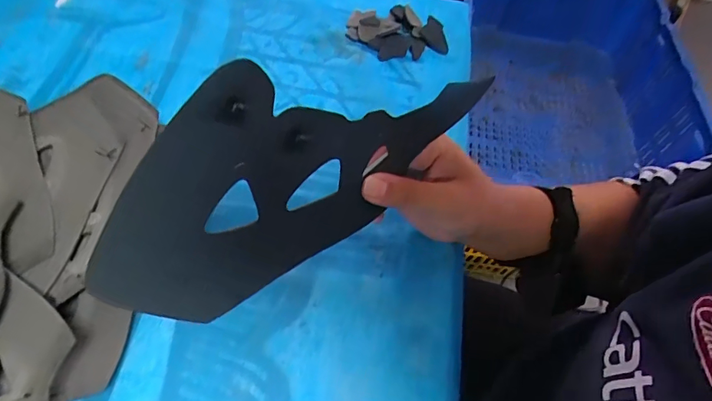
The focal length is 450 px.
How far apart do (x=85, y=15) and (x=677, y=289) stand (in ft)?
1.862

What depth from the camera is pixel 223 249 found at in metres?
0.220

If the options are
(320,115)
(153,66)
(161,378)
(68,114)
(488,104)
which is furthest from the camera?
(488,104)

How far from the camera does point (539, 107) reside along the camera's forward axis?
106.9 centimetres

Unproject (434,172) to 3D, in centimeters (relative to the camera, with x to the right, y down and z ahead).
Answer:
(5.0, -1.8, 29.1)

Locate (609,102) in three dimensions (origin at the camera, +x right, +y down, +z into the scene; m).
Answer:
(0.596, -0.230, 1.066)

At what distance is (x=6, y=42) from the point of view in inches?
17.29

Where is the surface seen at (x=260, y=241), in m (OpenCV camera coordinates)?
(-0.050, 0.021, 0.235)

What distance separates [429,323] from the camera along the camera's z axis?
0.311m

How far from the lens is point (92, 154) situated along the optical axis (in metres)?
0.329

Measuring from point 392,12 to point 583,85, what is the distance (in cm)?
76.7

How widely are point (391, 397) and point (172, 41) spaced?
38.4cm

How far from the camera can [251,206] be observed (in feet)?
0.726

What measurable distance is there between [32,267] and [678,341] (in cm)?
38.6

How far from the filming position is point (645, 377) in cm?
26.2

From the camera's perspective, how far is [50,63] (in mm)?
427

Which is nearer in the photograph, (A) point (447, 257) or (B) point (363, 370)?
(B) point (363, 370)

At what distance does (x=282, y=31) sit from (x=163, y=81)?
137 millimetres

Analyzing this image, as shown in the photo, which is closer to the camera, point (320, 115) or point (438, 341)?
point (320, 115)

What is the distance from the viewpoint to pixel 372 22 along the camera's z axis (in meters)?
0.494

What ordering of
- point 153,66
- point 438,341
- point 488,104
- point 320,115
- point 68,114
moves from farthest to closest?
point 488,104 > point 153,66 > point 68,114 > point 438,341 > point 320,115

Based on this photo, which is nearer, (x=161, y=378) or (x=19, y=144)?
(x=161, y=378)

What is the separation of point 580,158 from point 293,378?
86.3 cm
